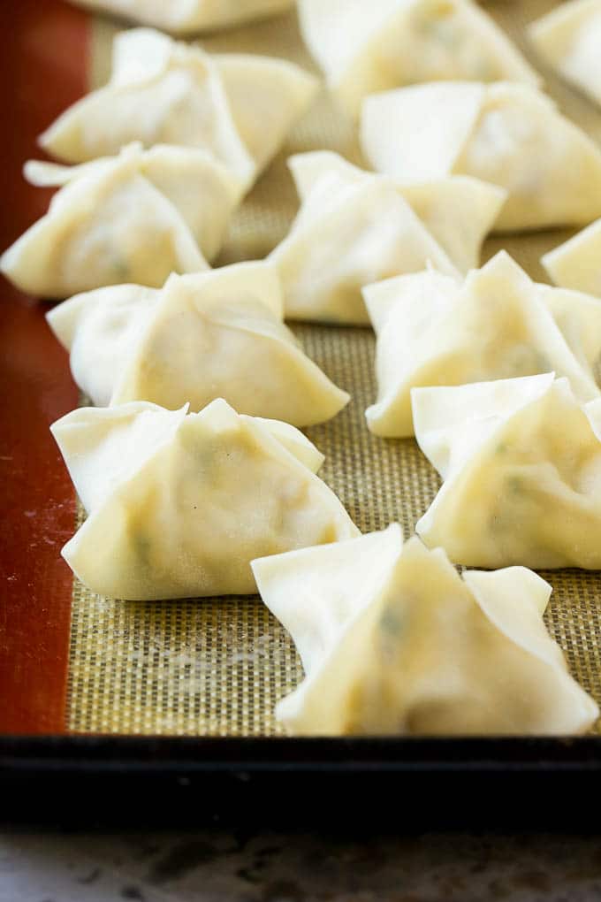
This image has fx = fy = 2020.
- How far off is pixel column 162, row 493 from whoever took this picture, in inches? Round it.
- I'd estimate 16in.
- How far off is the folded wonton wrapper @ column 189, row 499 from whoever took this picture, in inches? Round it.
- I'd estimate 16in.
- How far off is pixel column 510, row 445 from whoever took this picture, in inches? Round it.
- I'd estimate 16in.
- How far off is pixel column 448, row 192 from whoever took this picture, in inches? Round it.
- I'd estimate 20in.
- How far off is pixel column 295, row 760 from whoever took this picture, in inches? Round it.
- I'd estimate 13in.
